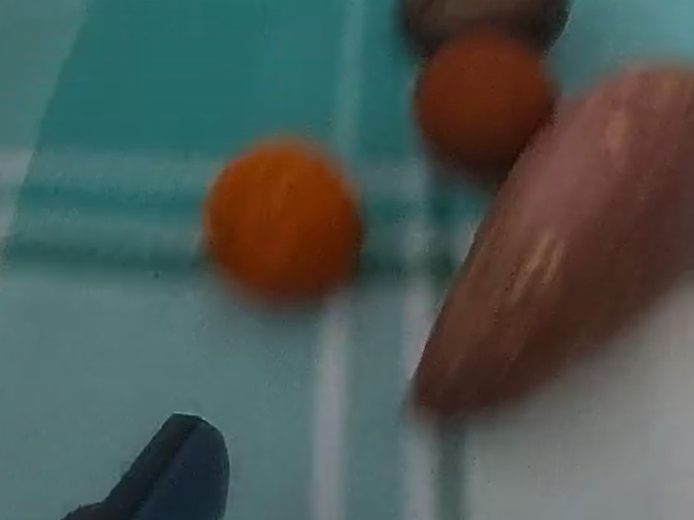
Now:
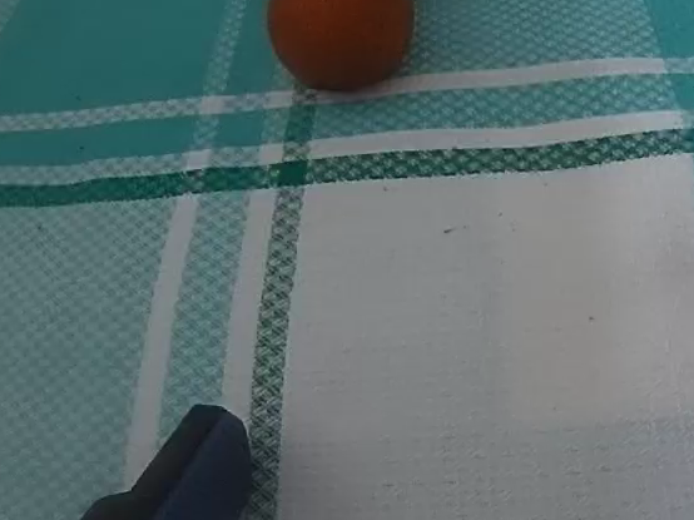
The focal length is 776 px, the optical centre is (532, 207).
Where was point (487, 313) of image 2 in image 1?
[642, 423]
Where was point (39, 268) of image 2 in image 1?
[174, 351]
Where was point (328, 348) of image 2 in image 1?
[504, 454]
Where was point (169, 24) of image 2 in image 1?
[276, 70]
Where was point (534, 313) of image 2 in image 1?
[680, 424]
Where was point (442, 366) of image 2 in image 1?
[608, 472]
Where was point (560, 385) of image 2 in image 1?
out of view
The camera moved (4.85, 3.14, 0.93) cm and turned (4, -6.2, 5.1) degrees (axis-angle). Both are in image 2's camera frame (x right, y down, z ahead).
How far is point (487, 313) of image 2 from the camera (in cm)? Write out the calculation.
Same point in image 1: (642, 423)
Lens distortion: too large to triangulate
Depth by eye ~ 13.0 cm
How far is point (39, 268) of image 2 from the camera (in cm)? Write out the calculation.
Same point in image 1: (174, 351)
Lens distortion: too large to triangulate
Depth by eye ~ 13.5 cm
